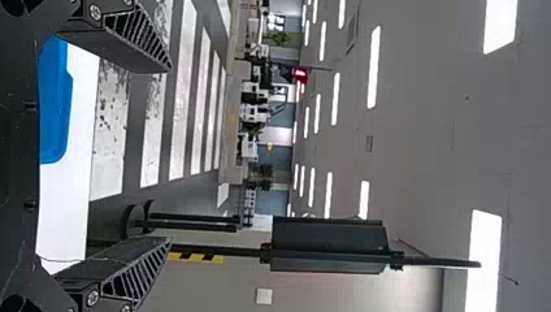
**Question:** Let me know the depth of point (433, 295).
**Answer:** 2.37m

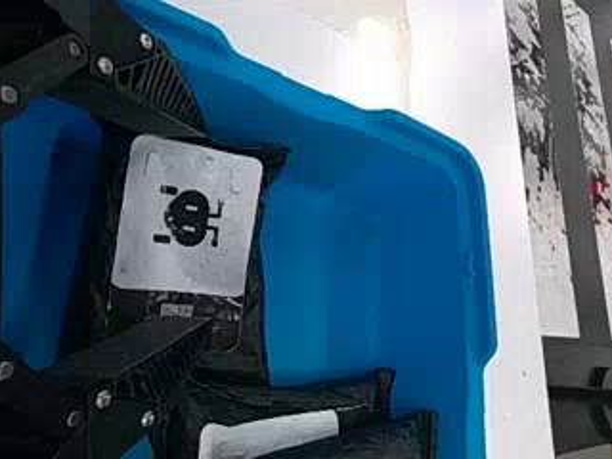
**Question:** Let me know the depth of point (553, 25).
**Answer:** 2.23m

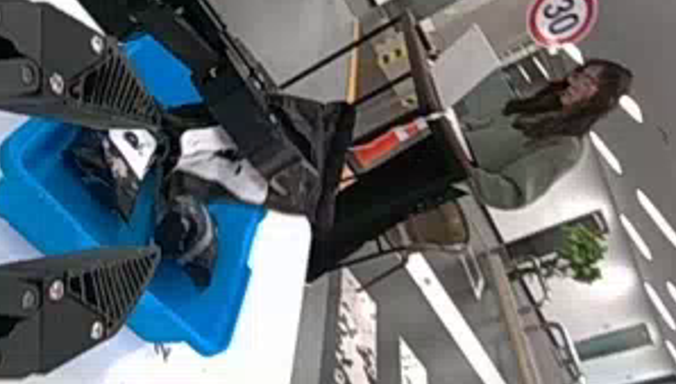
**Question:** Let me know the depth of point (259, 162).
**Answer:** 0.28m

